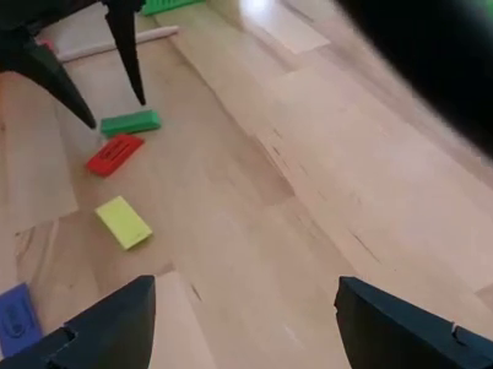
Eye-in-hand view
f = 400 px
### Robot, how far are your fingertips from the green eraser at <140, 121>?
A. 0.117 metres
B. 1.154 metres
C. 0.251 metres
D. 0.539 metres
C.

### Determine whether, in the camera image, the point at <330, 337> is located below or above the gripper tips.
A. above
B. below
B.

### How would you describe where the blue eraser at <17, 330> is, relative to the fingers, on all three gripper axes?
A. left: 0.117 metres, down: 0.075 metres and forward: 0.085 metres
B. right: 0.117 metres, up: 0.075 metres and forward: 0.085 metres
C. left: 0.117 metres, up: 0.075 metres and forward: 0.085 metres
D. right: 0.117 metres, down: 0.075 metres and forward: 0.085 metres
A.

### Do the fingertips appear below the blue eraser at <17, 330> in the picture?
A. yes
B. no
B.

